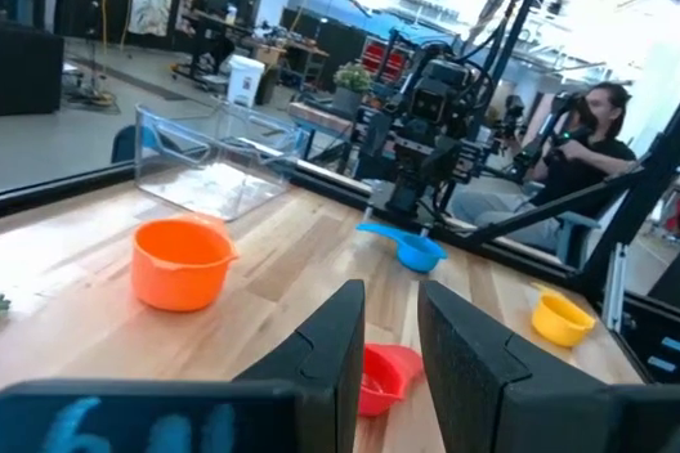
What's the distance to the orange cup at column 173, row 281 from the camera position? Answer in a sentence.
Relative to the camera, the orange cup at column 173, row 281 sits at a depth of 33.7 centimetres.

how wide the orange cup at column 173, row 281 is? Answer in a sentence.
The breadth of the orange cup at column 173, row 281 is about 7.6 centimetres.

